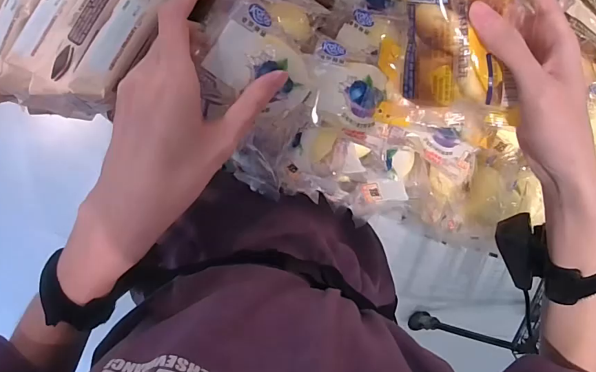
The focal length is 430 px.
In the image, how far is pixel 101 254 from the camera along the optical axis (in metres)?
0.23

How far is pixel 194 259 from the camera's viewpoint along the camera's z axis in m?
0.39

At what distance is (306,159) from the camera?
33.8 cm

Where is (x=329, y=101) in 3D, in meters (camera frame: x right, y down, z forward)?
(0.023, -0.061, 0.307)

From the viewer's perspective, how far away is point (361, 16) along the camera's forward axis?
30.5 centimetres

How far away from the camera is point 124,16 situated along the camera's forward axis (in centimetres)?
23.4

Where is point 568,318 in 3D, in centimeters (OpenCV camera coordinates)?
(21.3, 10.8, 27.5)

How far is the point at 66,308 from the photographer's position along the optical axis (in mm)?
249

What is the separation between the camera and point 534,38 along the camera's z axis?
0.691ft

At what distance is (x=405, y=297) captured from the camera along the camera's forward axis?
1448 mm

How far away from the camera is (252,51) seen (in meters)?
0.25

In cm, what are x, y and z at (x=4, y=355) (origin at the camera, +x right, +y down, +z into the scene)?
(-20.5, 12.9, 23.5)
